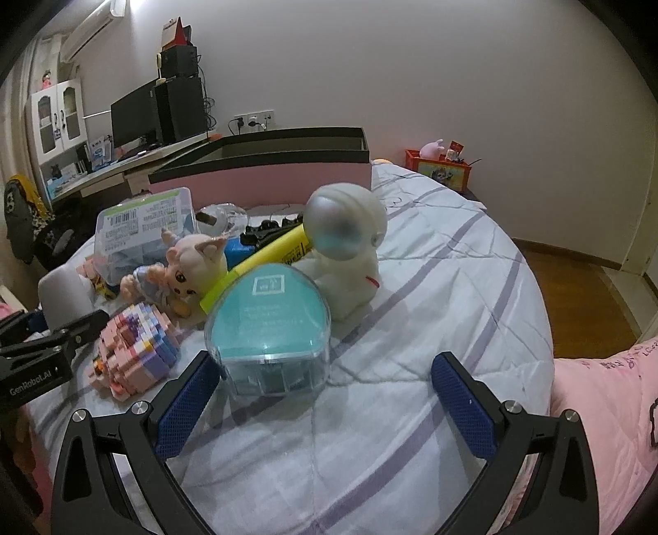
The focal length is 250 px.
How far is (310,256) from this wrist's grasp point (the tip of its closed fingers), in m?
0.057

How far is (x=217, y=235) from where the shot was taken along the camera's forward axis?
17.2 centimetres

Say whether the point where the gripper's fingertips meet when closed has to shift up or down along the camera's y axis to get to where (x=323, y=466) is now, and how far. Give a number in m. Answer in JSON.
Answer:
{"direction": "down", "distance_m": 0.033}

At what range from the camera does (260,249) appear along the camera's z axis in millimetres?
154

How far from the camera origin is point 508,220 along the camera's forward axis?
1347mm

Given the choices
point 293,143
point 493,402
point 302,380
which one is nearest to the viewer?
point 493,402

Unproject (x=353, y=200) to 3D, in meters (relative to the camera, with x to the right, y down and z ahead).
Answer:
(0.014, -0.039, 0.116)

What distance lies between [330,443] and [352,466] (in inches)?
0.50

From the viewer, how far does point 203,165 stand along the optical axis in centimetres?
23.6

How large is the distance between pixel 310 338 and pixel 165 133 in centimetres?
140.4

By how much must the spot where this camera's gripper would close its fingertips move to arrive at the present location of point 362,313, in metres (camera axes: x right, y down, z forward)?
(0.020, -0.020, 0.009)

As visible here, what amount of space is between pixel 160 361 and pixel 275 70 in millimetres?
1469

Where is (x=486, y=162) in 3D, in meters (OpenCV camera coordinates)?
(0.960, -0.706, 1.148)

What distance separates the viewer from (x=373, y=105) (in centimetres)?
107.1

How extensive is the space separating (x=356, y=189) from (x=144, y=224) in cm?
15.2

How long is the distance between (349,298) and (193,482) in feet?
0.383

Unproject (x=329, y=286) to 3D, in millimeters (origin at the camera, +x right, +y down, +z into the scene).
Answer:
(3, 2, 132)

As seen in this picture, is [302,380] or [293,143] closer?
[302,380]

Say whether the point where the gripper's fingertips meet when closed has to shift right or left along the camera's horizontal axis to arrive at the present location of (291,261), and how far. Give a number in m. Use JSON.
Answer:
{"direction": "left", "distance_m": 0.020}

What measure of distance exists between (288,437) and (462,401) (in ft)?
0.225

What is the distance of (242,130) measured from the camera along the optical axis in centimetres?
121.7

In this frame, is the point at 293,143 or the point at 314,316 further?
the point at 293,143

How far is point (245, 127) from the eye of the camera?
1.205 m

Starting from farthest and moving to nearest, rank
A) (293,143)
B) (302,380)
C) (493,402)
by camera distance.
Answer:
(293,143)
(302,380)
(493,402)

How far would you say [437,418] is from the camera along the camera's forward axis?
88 mm

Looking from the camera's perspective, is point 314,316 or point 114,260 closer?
point 314,316

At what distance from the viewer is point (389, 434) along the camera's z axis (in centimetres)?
8.6
